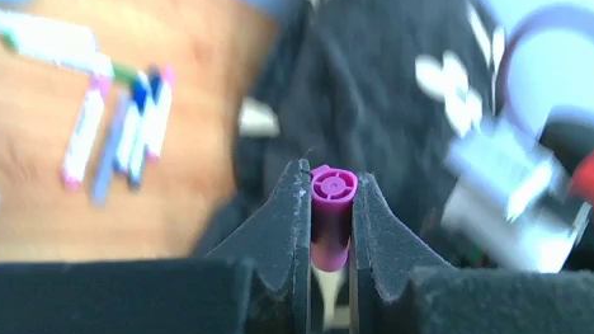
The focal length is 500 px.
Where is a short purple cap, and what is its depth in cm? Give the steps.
Position in the image: (333, 186)
Edges: (334, 169), (334, 271)
Span in pixels = 271 - 169 = 102 px
True span: about 2.8 cm
Depth = focal length * true span / span in pixels = 500 * 2.8 / 102 = 13.7 cm
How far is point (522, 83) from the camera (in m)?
0.834
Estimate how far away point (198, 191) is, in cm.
49.8
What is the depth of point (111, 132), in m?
0.435
